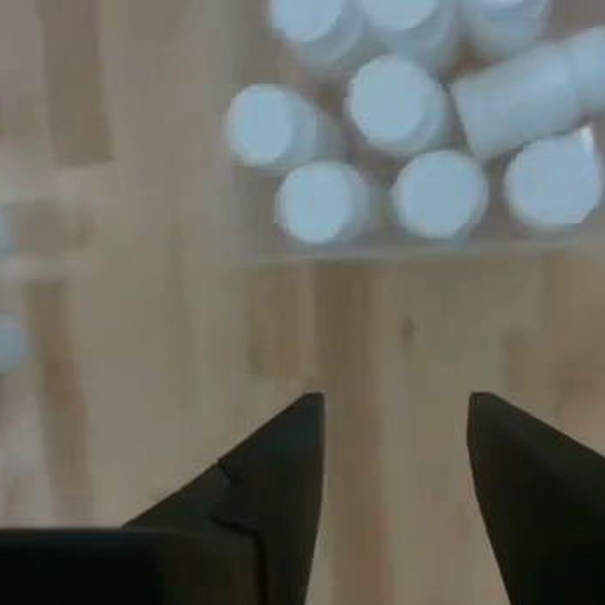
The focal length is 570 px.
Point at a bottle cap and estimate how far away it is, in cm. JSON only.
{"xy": [325, 197], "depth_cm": 25.5}
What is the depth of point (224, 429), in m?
0.373
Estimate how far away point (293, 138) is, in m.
0.257
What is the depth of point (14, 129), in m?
0.390
